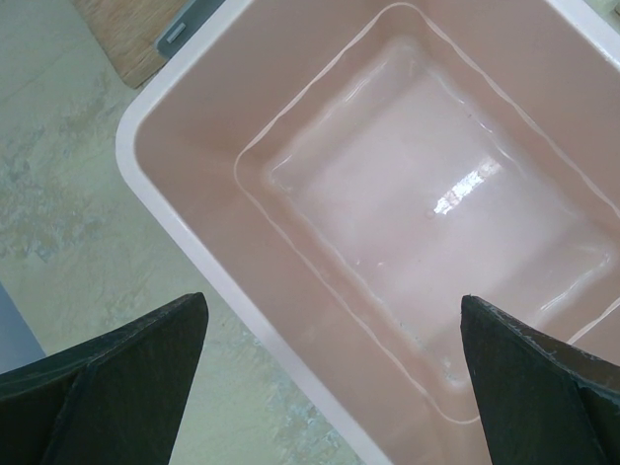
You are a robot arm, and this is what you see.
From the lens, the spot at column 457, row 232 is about 322mm away.
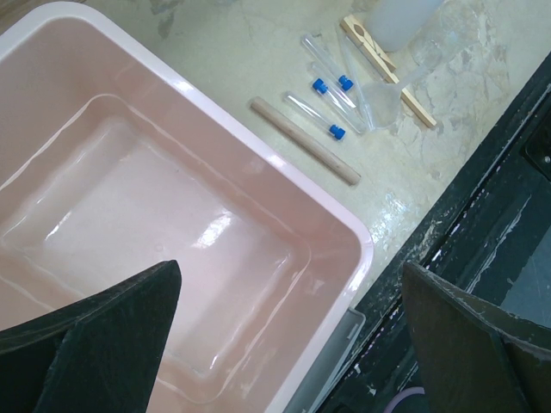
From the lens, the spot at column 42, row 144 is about 335mm away.
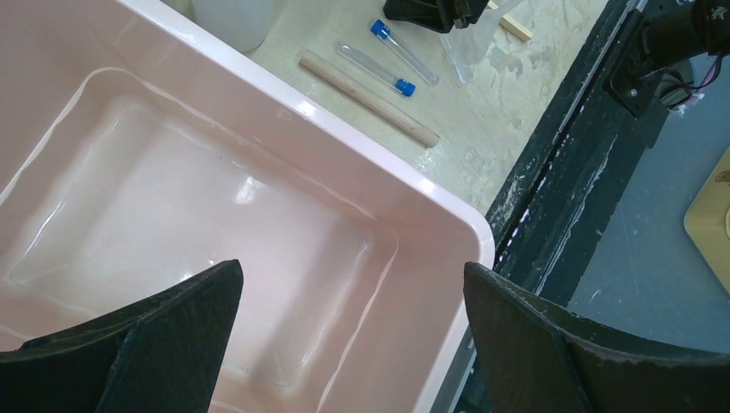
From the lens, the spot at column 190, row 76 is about 208mm away.
